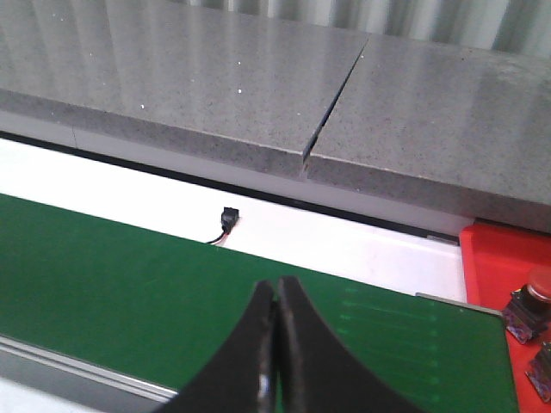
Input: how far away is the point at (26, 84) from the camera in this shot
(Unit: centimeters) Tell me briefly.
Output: Along the camera's viewing axis, the point at (26, 84) is 63.6 centimeters out.
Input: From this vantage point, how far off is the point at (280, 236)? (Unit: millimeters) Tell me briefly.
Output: From the viewpoint of this photo, the point at (280, 236) is 542 millimeters away.
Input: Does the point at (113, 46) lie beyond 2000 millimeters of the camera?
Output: no
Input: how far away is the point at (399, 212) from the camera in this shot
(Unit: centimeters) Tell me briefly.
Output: Relative to the camera, the point at (399, 212) sits at a depth of 55.7 centimeters.
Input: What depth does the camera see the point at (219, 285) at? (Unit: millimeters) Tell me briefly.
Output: The range from the camera to the point at (219, 285) is 380 millimeters.
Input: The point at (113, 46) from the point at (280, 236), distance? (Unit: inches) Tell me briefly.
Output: Going straight from the point at (113, 46) to the point at (280, 236) covers 20.4 inches.
